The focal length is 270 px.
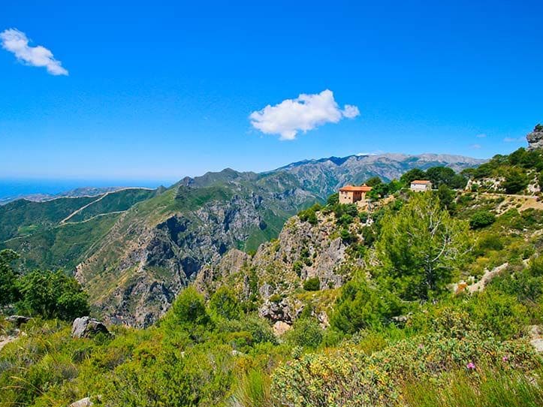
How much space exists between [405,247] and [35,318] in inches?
905

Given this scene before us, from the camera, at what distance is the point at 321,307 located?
1121 inches

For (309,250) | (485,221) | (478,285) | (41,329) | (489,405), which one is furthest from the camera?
(309,250)

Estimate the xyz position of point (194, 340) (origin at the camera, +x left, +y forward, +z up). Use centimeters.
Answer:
(465, 1592, -827)

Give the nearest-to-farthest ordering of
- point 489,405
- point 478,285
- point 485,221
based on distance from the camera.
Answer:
1. point 489,405
2. point 478,285
3. point 485,221

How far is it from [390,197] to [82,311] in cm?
5600

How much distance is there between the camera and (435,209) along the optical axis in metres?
15.5

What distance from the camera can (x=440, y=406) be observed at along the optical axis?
2.78 meters

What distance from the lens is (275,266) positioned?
54.4m

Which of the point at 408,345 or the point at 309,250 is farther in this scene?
the point at 309,250

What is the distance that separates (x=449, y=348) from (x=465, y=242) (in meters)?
12.3

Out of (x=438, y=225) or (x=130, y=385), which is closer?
(x=130, y=385)

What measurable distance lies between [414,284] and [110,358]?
1462cm

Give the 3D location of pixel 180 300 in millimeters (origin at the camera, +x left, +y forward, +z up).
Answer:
(7204, 20805, -7695)

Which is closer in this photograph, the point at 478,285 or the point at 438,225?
the point at 438,225

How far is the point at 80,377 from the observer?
792 cm

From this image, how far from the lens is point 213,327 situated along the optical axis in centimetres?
1973

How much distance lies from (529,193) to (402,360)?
47.9 meters

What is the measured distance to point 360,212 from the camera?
5340cm

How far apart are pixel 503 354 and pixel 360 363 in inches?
79.5

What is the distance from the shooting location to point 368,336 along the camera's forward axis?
27.8 ft

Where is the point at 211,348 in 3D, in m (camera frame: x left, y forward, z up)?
(2.71, 11.83, -6.46)

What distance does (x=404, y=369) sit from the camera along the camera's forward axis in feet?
13.8
